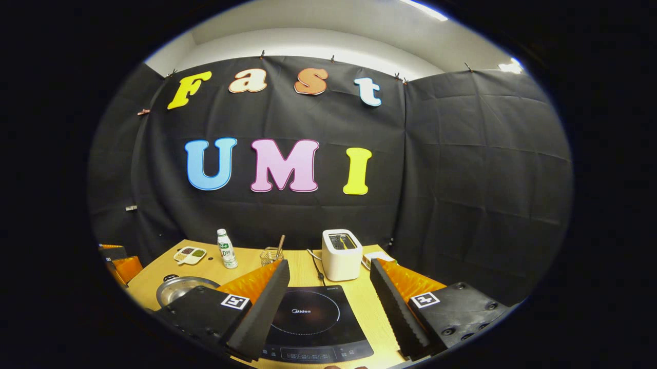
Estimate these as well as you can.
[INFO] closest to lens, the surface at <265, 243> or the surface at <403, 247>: surface at <265, 243>
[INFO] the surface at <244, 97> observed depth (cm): 75.0
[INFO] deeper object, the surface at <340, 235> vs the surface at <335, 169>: surface at <335, 169>
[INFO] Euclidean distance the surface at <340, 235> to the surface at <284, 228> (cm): 39.7
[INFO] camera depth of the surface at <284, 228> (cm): 93.2
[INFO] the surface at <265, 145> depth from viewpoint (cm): 84.1
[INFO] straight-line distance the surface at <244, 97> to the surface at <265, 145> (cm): 39.5
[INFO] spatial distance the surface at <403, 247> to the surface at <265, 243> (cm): 98.1
